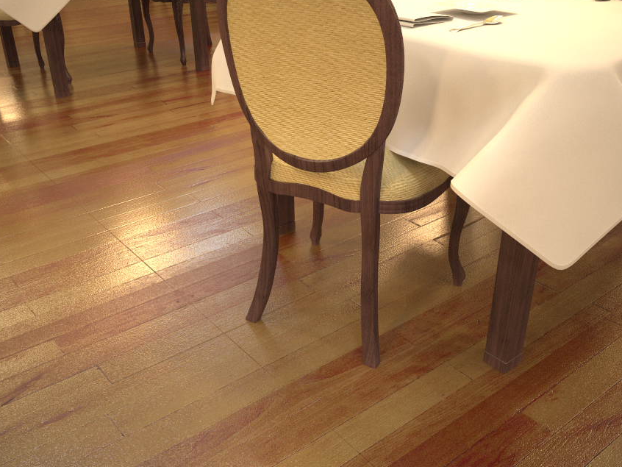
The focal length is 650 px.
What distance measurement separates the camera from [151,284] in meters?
1.95

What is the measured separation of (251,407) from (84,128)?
219 centimetres

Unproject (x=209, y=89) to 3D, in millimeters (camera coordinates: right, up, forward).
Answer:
(-592, 843, 3810)

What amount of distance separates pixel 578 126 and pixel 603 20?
0.54 metres

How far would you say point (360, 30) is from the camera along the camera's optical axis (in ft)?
4.10

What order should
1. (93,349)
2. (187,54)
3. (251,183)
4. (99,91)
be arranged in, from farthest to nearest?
(187,54), (99,91), (251,183), (93,349)

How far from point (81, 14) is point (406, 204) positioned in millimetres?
5569

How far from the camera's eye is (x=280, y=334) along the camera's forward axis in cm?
173

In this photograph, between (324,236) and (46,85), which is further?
(46,85)

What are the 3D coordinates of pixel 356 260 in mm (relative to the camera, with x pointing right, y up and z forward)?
(143, -86, 2061)

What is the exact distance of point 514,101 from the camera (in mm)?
1265

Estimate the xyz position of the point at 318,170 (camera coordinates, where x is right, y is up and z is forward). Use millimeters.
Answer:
(17, 140, 1458)

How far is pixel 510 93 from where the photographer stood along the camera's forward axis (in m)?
1.27

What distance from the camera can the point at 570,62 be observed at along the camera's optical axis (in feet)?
3.94

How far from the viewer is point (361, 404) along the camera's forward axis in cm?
149

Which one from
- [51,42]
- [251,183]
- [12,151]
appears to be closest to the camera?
[251,183]

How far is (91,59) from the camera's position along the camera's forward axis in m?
4.49

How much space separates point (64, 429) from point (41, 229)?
1.03m

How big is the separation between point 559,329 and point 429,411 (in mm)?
494

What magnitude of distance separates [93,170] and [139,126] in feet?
1.86

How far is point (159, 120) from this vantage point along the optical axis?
10.9ft

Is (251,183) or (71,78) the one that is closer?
(251,183)

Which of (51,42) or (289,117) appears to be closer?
(289,117)
